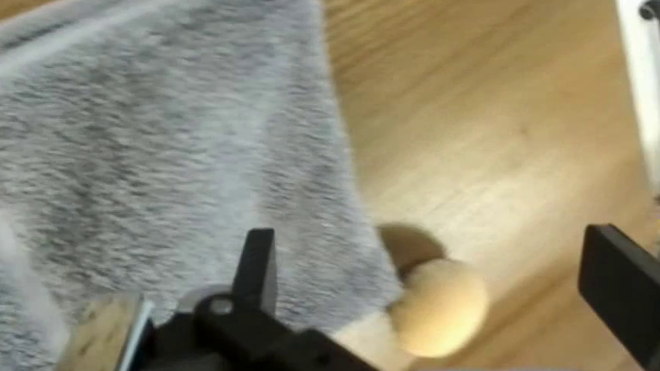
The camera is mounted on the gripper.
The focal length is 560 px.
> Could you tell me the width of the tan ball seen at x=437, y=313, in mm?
Around 43 millimetres.
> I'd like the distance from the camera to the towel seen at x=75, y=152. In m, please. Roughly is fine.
Around 0.19 metres.
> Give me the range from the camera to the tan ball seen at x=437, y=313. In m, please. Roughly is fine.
Around 0.27 metres.
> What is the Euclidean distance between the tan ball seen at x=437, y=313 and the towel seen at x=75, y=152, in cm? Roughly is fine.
Around 18 centimetres.
